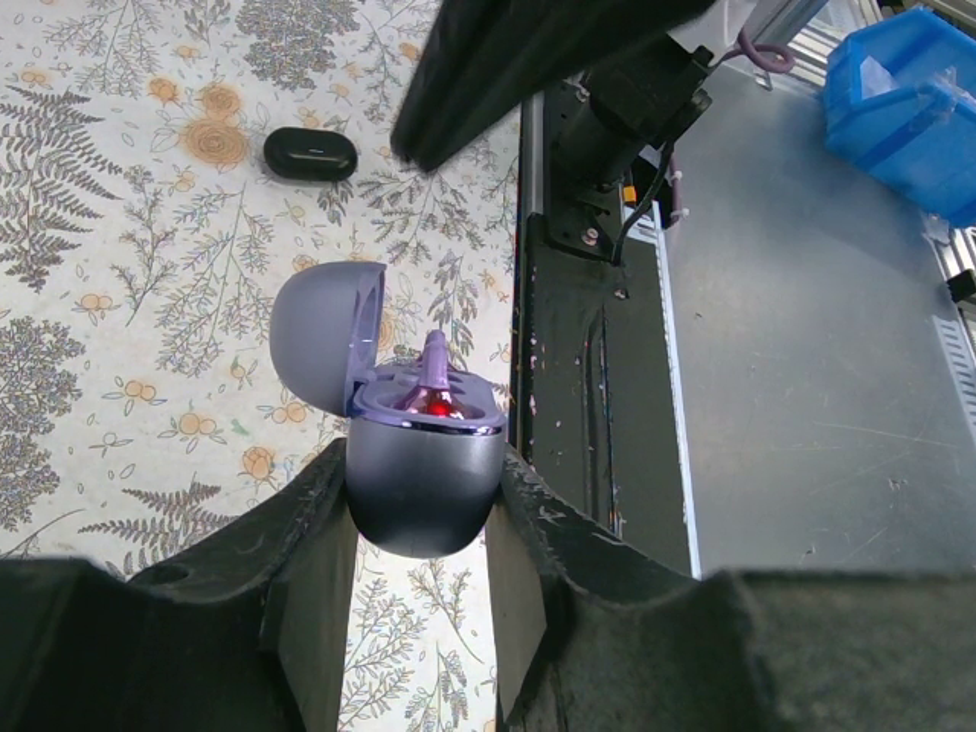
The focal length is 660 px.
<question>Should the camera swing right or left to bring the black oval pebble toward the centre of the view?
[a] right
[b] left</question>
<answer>[b] left</answer>
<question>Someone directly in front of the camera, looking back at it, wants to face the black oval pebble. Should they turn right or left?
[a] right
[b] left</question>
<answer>[a] right</answer>
